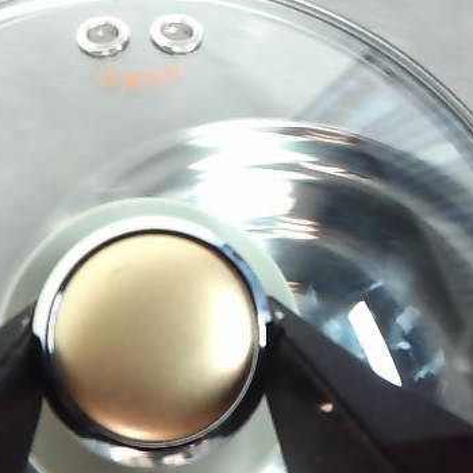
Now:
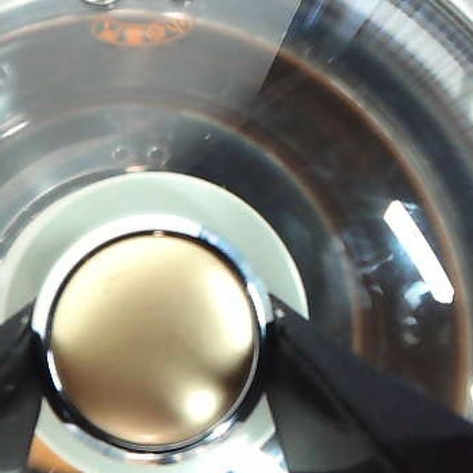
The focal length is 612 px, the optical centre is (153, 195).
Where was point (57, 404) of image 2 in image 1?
moved
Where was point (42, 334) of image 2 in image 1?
moved
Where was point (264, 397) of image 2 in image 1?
moved
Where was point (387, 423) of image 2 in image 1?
on the gripper
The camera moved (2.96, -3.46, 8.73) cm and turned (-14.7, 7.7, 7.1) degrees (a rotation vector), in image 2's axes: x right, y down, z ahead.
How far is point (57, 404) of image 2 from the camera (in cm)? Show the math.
In image 1: it moved, so can't triangulate
Estimated depth ≈ 12.7 cm
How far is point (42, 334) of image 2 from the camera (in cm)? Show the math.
In image 1: it moved, so can't triangulate
Estimated depth ≈ 12.8 cm
